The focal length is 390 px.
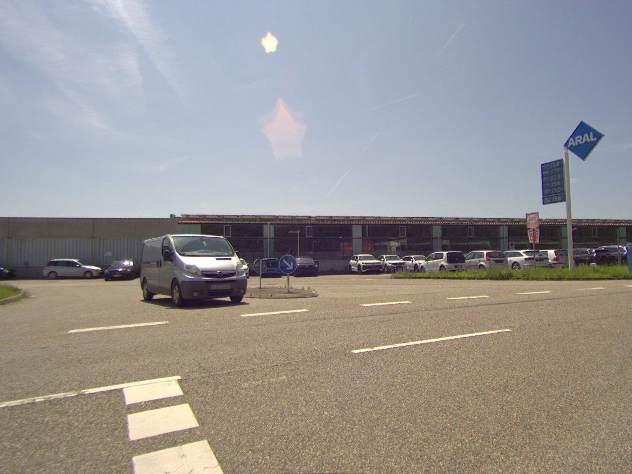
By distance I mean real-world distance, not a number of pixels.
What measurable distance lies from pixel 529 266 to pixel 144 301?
19347 mm

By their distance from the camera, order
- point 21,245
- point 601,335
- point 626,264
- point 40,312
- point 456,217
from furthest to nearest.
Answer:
point 456,217
point 21,245
point 626,264
point 40,312
point 601,335

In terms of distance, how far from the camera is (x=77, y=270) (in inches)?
1181

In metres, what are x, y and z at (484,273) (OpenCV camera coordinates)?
(9.08, 1.90, 20.68)

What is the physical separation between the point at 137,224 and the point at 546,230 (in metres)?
42.5

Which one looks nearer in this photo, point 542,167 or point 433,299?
point 433,299

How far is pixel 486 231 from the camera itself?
4230cm

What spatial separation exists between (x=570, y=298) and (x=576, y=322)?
3960 millimetres

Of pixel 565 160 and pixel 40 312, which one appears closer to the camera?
pixel 40 312

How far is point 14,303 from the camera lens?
38.3ft

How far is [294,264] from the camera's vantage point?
511 inches

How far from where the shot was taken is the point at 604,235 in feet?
140

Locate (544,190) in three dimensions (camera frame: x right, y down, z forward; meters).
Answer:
(13.20, -2.59, 22.10)

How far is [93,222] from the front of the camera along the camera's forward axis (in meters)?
32.5

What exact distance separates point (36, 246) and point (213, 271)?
2919 cm

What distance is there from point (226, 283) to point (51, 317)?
384 cm

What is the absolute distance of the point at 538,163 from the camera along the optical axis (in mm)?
22419

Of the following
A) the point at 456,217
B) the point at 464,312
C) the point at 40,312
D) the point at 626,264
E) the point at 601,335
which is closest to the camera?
the point at 601,335

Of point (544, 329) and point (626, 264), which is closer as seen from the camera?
point (544, 329)

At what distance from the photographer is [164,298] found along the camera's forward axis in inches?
505

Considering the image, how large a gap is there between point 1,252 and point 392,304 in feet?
113

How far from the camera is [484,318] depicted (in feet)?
24.9

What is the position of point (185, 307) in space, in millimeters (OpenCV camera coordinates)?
(-3176, 1659, 9587)
